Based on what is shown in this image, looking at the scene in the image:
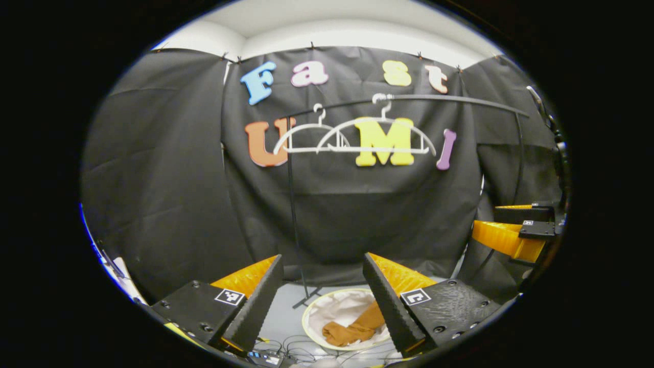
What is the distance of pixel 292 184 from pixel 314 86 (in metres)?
0.650

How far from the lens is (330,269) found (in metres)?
0.980

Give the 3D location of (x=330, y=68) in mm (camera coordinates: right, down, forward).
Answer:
(21, -811, 729)

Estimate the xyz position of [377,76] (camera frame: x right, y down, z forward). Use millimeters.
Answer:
(295, -741, 709)

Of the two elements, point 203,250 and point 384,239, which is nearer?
point 203,250

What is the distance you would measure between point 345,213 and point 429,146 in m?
0.672

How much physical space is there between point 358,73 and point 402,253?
135.1cm

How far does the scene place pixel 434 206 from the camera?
2.816 ft

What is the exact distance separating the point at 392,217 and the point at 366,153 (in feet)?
1.462

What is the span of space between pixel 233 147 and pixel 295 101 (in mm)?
473

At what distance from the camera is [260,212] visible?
0.974m

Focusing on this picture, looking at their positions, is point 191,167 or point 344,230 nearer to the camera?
point 191,167

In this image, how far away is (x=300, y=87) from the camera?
777 mm

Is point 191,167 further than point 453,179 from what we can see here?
No

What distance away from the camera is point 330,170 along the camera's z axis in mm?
869

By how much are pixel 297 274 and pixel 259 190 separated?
28.10 inches

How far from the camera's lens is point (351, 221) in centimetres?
89.8

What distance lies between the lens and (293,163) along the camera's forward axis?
875 millimetres

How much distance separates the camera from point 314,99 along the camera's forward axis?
795 mm

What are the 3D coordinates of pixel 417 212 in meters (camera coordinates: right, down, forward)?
(0.556, 0.169, 0.887)

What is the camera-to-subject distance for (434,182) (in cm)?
84.4
